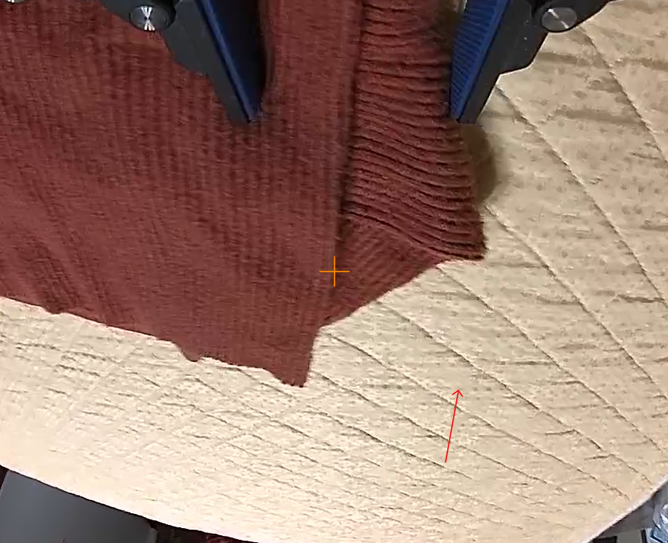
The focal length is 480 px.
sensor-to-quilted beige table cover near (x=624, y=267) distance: 6.5 inches
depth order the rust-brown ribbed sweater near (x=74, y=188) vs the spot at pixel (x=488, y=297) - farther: the spot at pixel (x=488, y=297)
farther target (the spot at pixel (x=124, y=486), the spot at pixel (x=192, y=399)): the spot at pixel (x=124, y=486)
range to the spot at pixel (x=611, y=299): 7.0 inches
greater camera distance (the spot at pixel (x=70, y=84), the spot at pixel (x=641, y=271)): the spot at pixel (x=641, y=271)
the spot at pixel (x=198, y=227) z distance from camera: 6.2 inches
